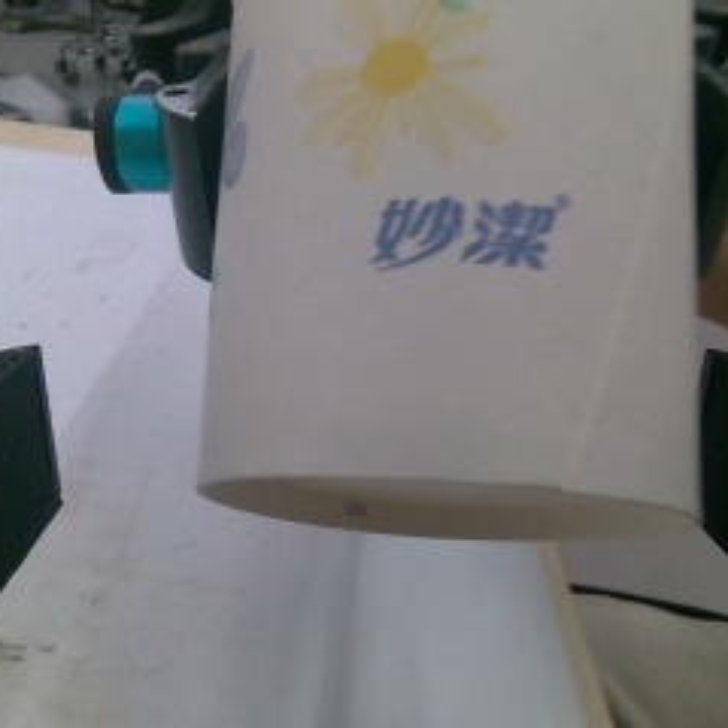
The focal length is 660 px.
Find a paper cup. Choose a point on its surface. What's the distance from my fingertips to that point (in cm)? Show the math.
Where the fingertips would meet: at (362, 407), depth ≈ 11.4 cm
Paper cup: at (450, 341), depth ≈ 7.1 cm
Forward = object depth − fingertip depth = 7.1 − 11.4 = -4.3 cm
Right of the fingertips ≈ 0.6 cm
Down from the fingertips ≈ -1.0 cm
Distance = √(forward² + right² + down²) = √((-4.3)² + 0.6² + (-1.0)²) = 4.5 cm
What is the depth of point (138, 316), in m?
0.326
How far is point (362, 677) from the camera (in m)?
0.189
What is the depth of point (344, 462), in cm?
7.2
